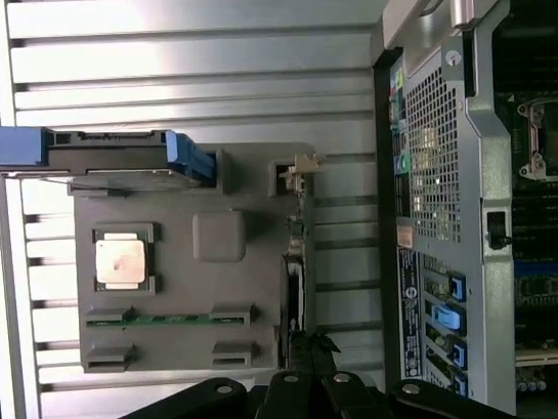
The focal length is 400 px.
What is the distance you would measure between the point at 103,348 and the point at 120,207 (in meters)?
0.129

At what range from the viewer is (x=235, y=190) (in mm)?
372

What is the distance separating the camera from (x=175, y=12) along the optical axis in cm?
37.8

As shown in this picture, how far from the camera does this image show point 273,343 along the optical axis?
0.368m

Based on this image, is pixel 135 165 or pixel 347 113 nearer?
pixel 135 165

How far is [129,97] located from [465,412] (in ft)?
1.225

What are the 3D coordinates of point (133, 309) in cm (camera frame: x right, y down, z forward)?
(-13.4, 9.3, 37.1)

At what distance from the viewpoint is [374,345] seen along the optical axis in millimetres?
378

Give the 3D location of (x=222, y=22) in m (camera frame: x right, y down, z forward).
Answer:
(-0.052, -0.173, 0.377)

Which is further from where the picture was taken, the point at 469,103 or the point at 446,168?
the point at 446,168

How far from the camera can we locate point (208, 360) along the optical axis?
368 millimetres

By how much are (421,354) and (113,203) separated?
31.3cm

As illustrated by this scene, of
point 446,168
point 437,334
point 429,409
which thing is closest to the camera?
point 429,409

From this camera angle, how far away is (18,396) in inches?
15.00

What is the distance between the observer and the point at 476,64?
0.732 ft

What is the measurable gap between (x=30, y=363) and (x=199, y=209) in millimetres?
218

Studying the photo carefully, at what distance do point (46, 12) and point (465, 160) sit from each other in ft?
1.267

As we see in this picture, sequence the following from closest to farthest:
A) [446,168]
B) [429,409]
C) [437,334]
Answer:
[429,409] < [446,168] < [437,334]

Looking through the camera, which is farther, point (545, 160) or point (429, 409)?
point (545, 160)

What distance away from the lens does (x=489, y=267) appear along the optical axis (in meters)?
0.208

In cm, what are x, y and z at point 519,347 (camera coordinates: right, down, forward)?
(22.3, 12.8, 35.9)

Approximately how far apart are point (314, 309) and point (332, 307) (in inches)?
0.66

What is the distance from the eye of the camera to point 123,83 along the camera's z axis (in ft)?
1.244
